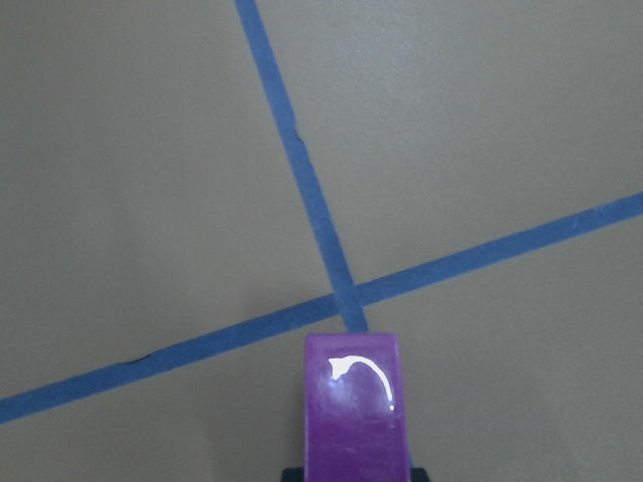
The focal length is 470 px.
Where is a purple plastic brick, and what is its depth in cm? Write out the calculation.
Position in the image: (356, 424)
Edge pixels: (305, 407), (404, 407)
Size in the image = 404 - 305 = 99 px
Physical size ≈ 3.3 cm
Depth = focal length × physical size / size in the image = 470 × 3.3 / 99 = 15.7 cm
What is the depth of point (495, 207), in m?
0.215
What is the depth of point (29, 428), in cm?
20.0
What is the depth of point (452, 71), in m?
0.229
